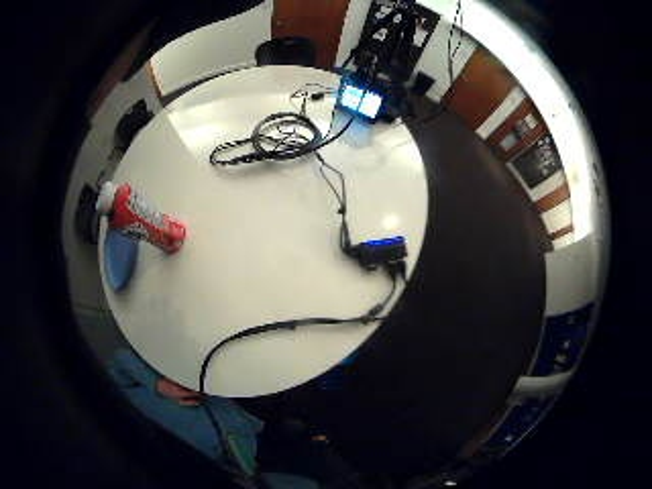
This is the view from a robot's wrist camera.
The camera is separated from the point at (386, 192) by 0.30 m.
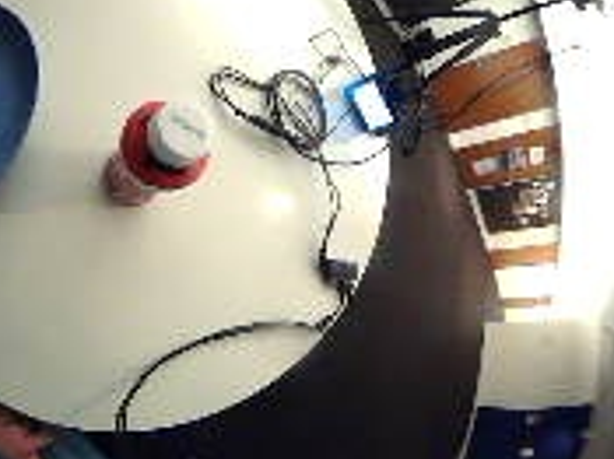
The camera is separated from the point at (247, 341) by 0.39 m.
